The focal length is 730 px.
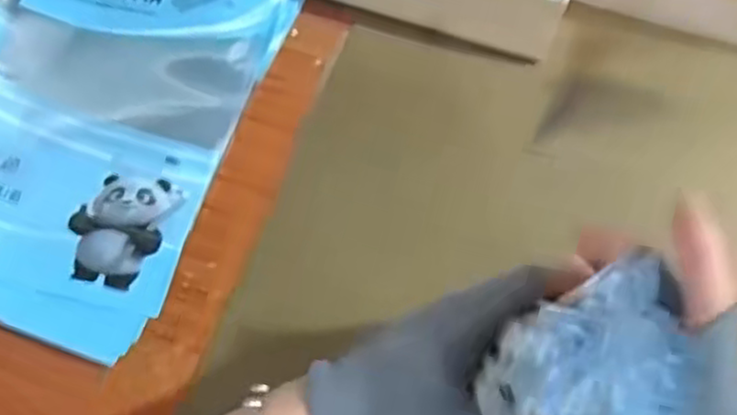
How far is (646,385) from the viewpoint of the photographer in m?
0.272

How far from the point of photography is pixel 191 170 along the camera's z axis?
54.0cm

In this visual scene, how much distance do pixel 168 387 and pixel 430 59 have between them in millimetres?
328

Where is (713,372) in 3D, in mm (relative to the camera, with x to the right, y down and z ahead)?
(127, 62, 269)

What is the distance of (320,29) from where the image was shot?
1.964 ft

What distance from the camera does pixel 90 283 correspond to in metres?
0.497

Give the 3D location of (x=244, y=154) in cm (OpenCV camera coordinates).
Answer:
(-9.5, -3.9, 55.6)

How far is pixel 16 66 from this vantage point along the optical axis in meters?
0.574

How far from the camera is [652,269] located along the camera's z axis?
0.289 metres

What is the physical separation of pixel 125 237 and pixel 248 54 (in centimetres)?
18.1

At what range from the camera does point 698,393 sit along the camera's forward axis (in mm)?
267

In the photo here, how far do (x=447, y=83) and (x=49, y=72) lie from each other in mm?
317

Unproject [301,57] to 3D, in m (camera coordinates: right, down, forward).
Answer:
(-0.054, -0.116, 0.586)

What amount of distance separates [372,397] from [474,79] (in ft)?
1.165

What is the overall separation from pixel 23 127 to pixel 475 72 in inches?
14.00

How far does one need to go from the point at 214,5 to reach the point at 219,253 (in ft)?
0.681

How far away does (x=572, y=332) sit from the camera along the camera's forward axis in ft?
0.919

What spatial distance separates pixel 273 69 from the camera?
579 millimetres
